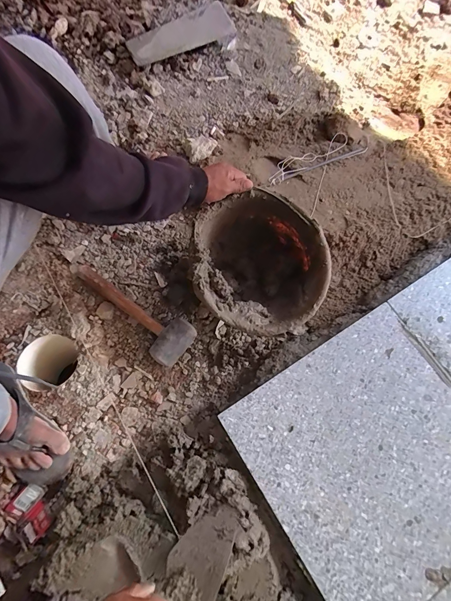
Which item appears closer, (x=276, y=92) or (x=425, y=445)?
(x=425, y=445)

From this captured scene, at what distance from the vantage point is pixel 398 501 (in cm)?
50.7

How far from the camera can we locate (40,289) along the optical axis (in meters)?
0.680

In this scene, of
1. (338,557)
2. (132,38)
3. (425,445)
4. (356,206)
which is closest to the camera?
(338,557)

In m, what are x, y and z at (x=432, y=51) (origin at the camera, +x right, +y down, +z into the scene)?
(0.611, -0.736, 0.922)

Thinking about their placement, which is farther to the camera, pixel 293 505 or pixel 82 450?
pixel 82 450

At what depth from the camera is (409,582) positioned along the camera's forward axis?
0.473 meters

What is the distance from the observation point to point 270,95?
86.4 cm

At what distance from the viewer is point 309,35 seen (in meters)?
0.944

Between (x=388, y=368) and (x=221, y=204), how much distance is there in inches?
16.73

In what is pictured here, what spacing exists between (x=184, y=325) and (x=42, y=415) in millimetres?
301

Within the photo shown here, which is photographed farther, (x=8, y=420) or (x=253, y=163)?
(x=253, y=163)

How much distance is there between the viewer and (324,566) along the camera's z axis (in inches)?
18.76

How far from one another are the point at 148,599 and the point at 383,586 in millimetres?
352

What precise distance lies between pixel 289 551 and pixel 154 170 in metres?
0.609

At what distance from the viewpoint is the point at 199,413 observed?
60.5cm

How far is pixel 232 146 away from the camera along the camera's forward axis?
0.799 meters

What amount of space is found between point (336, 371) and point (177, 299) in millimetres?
352

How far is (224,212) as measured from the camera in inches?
22.16

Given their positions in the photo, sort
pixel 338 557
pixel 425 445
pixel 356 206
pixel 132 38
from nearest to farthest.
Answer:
pixel 338 557
pixel 425 445
pixel 356 206
pixel 132 38

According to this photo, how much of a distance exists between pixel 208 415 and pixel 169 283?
286 mm

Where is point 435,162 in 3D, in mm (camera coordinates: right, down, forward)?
(528, -347, 781)

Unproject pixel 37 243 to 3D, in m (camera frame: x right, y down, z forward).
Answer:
(-0.411, -0.125, 0.681)
